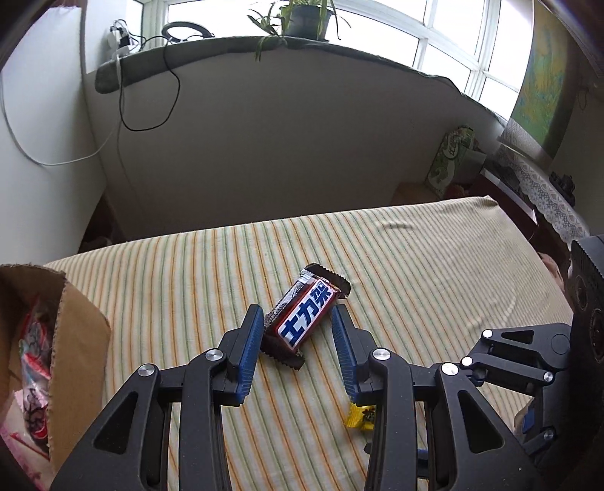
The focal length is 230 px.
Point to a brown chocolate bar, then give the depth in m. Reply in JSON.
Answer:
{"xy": [305, 317], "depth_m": 0.142}

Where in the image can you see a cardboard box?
[78,340]

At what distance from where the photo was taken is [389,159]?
68.2 centimetres

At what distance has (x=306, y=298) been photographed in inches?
5.97

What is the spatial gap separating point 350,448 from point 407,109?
766 mm

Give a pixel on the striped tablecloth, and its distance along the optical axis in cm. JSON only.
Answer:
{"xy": [415, 264], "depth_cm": 20.7}

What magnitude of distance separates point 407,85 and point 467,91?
1.602 m

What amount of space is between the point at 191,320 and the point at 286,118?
503 millimetres

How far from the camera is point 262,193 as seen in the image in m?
0.636

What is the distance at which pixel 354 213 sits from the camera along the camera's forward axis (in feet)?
0.803

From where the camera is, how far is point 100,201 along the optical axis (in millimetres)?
444

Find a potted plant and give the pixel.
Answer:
[302, 15]

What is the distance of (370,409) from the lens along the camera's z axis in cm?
11.3

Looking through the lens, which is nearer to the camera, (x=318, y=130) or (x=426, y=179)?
(x=318, y=130)

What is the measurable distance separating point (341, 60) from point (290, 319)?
1.873 ft

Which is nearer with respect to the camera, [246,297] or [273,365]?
[273,365]

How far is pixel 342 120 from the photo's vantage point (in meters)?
0.534

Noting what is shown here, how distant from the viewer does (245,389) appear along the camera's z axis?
70mm

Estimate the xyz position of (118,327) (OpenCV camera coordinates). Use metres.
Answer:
(-0.138, 0.059, 0.132)

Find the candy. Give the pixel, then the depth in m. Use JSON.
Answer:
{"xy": [360, 417], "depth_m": 0.109}

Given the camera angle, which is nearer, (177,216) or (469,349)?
(469,349)

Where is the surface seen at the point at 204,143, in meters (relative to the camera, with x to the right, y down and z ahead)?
(-0.217, -0.252, 0.472)
